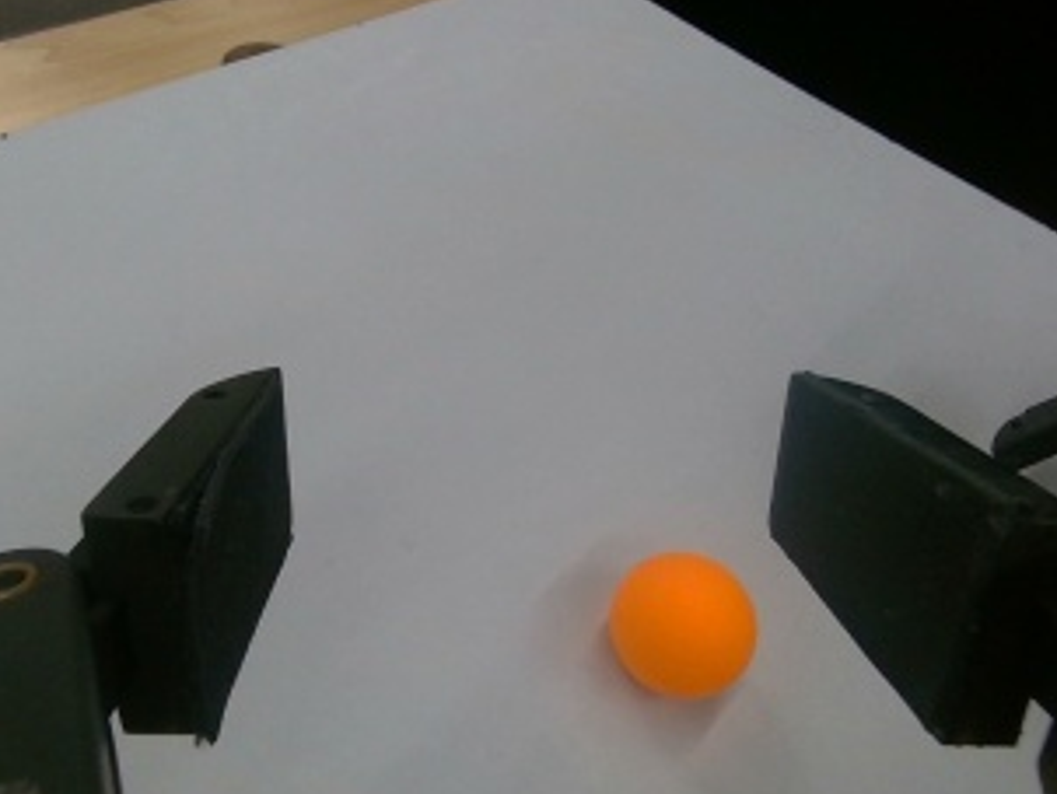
- the orange ball seen at (684, 627) width, estimated (centimetres): 3.8
